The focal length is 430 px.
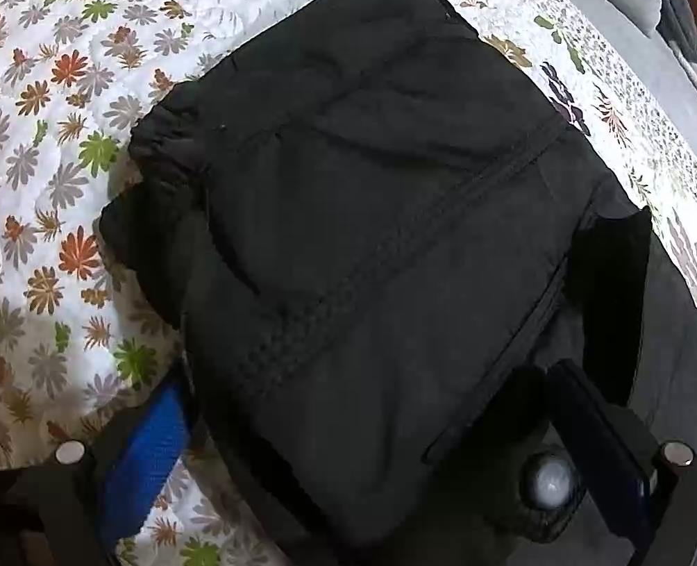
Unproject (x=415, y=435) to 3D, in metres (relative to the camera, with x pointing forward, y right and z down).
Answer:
(0.092, 0.015, 0.035)

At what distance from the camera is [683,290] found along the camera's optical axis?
18.1 centimetres

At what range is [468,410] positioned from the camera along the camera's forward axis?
10.0cm

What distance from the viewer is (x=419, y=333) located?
3.76 inches

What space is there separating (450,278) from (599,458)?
0.185 feet

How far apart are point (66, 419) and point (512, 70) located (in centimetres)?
19.7

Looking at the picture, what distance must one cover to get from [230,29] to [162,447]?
148mm

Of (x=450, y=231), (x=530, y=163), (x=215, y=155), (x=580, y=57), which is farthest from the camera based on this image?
(x=580, y=57)

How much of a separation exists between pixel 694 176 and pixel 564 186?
620 millimetres

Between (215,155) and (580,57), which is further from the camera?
(580,57)

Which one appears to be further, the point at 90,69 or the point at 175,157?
the point at 90,69

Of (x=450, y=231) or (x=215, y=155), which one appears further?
(x=450, y=231)

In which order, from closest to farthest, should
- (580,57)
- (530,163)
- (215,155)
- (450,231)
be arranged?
(215,155)
(450,231)
(530,163)
(580,57)

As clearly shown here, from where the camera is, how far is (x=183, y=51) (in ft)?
0.42

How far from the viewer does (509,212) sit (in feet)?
0.39

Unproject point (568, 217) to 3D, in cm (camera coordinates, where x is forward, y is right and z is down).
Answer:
(13.2, 7.6, -2.2)

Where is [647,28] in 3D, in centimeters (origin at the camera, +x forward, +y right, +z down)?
(77.5, 79.9, -67.3)

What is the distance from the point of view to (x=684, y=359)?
6.31 inches

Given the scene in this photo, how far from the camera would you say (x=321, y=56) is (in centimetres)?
11.1

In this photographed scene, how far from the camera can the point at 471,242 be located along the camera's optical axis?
0.11 meters

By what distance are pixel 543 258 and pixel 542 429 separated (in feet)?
0.17

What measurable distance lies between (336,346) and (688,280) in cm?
43.5

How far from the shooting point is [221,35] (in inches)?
5.49
